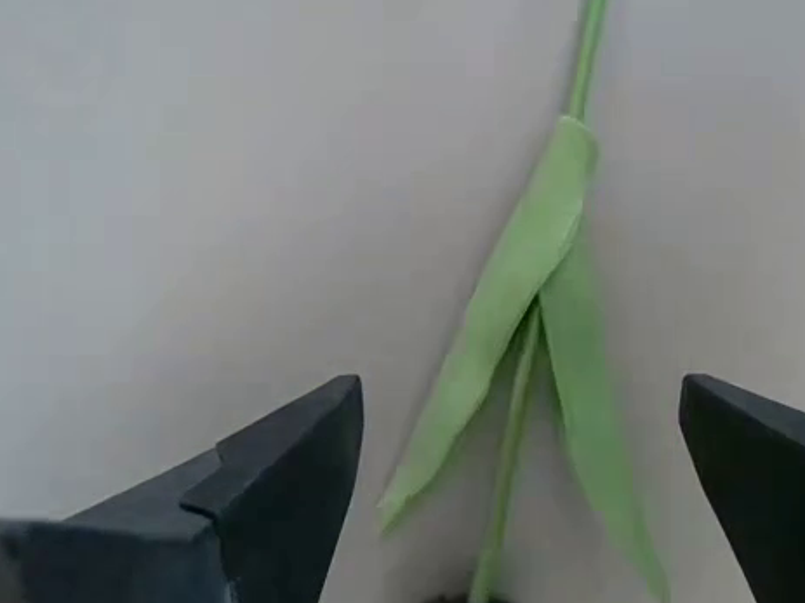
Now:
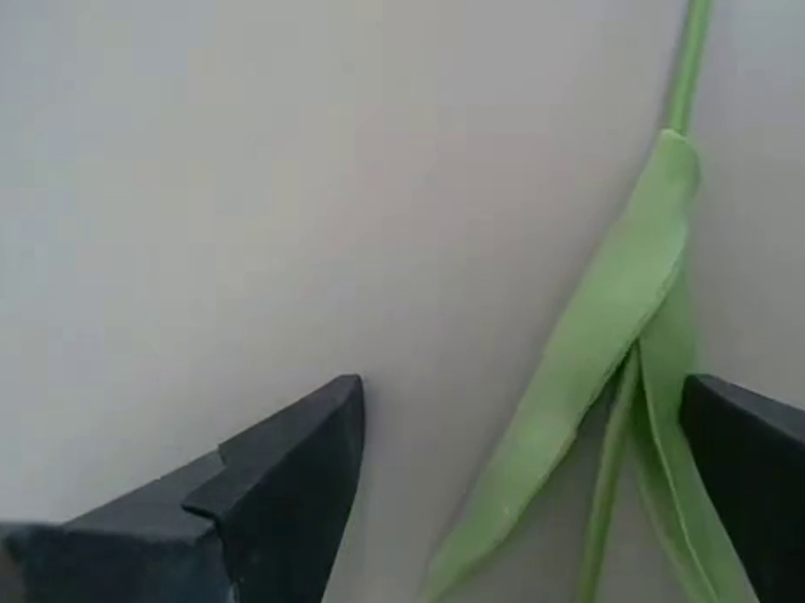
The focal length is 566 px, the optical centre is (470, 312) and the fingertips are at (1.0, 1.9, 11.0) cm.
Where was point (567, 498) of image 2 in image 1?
[480, 430]
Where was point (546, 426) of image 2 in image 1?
[469, 378]
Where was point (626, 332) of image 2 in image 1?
[530, 288]
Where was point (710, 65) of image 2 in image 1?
[603, 59]
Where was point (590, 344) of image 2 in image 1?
[504, 309]
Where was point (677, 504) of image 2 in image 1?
[574, 436]
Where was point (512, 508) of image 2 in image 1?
[441, 449]
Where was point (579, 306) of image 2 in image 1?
[493, 268]
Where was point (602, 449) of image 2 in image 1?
[512, 391]
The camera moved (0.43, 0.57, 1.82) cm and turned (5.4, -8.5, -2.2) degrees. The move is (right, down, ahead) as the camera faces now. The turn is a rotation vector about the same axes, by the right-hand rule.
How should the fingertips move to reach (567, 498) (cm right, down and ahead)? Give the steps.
Same point in image 1: (480, 430)
Lens distortion: small
With the camera's turn undone = (480, 430) rotated by (-5.4, 8.5, 2.2) degrees = (560, 491)
Disparity in x = 560 - 567 = -7 px, too small to triangulate
Depth ~ 10.7 cm
Right of the camera = (x - centre x) * depth / focal length = (567 - 470) * 10.7 / 566 = 1.8 cm
Down from the camera = (y - centre y) * depth / focal length = (498 - 312) * 10.7 / 566 = 3.5 cm
Offset = (right, down, depth) - fingertips = (1.8, 3.5, 10.7) - (1.0, 1.9, 11.0) = (0.8, 1.6, -0.3) cm
Is that point where the fingertips would close? maybe
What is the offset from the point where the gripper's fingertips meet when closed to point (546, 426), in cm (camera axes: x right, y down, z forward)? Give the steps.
Same point in image 1: (469, 378)
Lens distortion: small
With the camera's turn undone = (469, 378) rotated by (-5.4, 8.5, 2.2) degrees = (551, 435)
Disparity in y = 435 - 426 = 9 px, too small to triangulate
Depth ~ 10.4 cm
Right of the camera = (x - centre x) * depth / focal length = (546 - 470) * 10.4 / 566 = 1.4 cm
Down from the camera = (y - centre y) * depth / focal length = (426 - 312) * 10.4 / 566 = 2.1 cm
Offset = (right, down, depth) - fingertips = (1.4, 2.1, 10.4) - (1.0, 1.9, 11.0) = (0.4, 0.2, -0.6) cm
Is that point where the fingertips would close? yes
